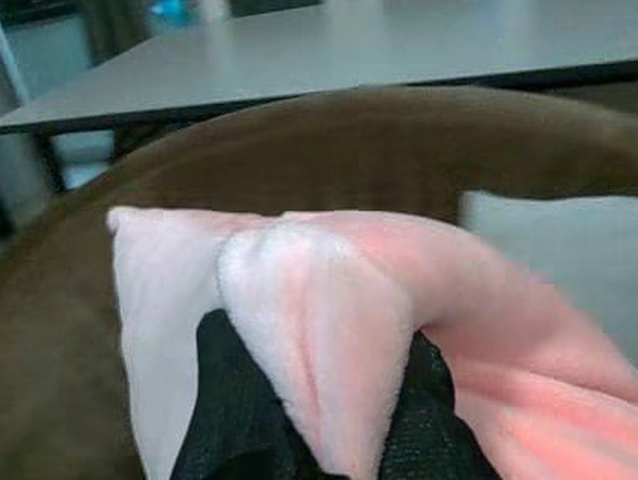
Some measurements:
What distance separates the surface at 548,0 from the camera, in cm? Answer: 99.2
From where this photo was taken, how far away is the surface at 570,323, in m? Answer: 0.124
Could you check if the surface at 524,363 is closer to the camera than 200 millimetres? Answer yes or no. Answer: Yes
